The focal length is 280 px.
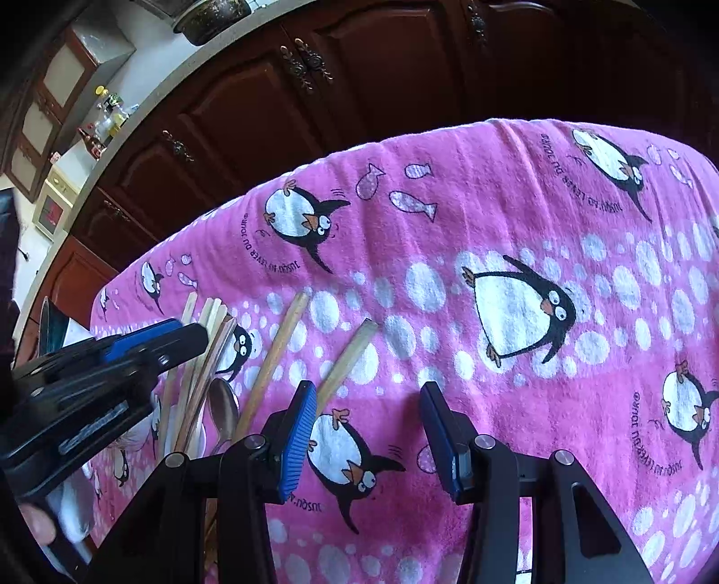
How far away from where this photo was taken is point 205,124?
1.684 feet

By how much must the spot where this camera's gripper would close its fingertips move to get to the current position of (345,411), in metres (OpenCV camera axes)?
(-0.010, 0.010, 0.005)

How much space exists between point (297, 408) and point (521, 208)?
136mm

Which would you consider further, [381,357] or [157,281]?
[157,281]

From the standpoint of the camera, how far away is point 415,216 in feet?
0.436

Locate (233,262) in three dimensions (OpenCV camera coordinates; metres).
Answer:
(-0.091, -0.040, 0.178)

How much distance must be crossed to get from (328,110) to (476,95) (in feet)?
1.257

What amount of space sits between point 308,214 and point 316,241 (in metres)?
0.017

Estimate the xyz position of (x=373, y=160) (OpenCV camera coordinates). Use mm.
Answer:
(6, -88, 135)

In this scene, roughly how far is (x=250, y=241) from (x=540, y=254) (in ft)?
0.562

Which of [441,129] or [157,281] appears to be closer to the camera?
[441,129]

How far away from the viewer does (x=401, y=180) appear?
0.132 meters

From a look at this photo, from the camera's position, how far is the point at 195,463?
0.215 ft

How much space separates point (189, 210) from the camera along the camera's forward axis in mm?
756

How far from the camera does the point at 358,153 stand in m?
0.139

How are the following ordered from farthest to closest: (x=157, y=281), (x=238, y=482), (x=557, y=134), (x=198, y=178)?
(x=198, y=178) → (x=157, y=281) → (x=557, y=134) → (x=238, y=482)

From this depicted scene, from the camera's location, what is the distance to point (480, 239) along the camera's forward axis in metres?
0.123

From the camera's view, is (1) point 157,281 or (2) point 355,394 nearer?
(2) point 355,394

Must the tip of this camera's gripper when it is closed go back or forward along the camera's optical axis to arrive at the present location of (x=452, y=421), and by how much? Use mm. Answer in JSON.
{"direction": "back", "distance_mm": 42}

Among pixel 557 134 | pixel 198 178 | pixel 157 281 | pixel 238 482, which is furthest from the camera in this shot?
pixel 198 178

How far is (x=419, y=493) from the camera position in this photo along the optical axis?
0.339 feet

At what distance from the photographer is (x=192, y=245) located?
7.49 inches

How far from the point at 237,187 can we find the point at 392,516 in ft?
2.918

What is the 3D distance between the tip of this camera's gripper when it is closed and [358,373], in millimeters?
14

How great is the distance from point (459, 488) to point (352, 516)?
0.243ft

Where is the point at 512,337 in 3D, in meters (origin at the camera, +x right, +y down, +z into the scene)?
(0.070, 0.008, 0.116)

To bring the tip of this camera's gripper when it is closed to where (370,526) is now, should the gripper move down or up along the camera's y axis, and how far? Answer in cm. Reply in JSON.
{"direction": "down", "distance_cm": 6.0}
